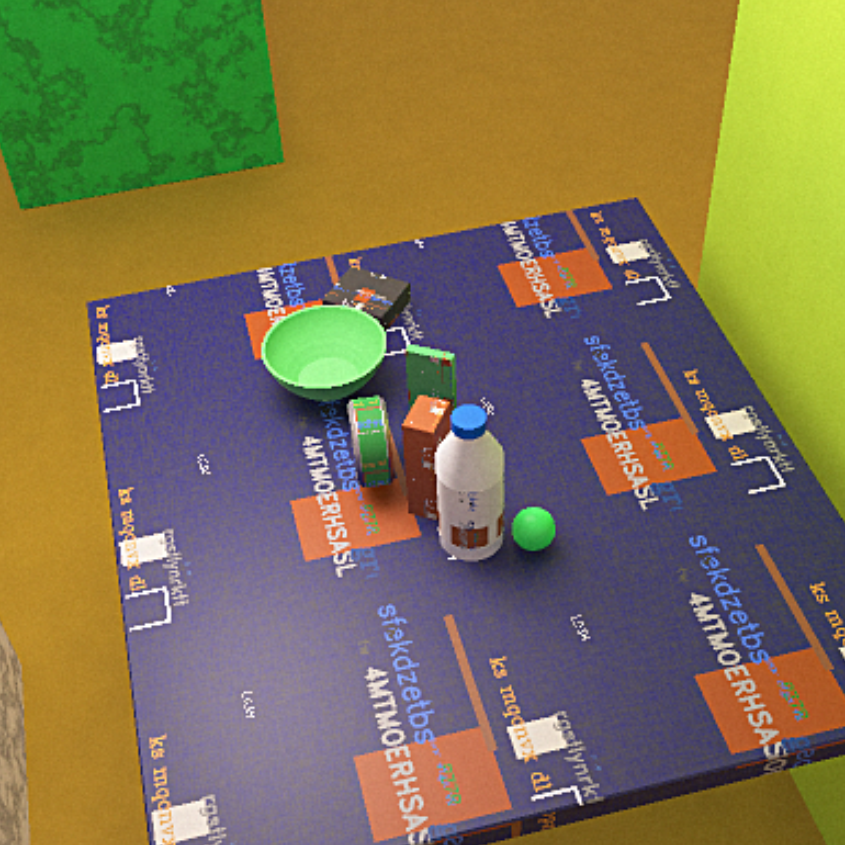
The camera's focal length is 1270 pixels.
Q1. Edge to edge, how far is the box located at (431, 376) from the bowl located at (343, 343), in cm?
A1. ~3.4 centimetres

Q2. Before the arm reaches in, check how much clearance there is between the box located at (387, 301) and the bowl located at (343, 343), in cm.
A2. ~3.5 centimetres

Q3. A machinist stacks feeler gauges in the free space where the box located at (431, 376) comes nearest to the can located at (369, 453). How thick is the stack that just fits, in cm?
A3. ~4.5 centimetres

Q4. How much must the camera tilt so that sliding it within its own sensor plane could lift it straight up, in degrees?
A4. ~44 deg

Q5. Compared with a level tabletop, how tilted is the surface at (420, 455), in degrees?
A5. ~90 deg

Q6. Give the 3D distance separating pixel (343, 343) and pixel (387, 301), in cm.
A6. ~7.6 centimetres

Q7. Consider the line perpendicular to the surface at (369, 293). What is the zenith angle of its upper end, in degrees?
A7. ~0 deg

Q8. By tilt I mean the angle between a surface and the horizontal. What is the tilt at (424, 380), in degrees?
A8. ~90 deg

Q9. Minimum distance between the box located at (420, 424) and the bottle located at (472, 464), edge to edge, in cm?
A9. ~0.7 centimetres

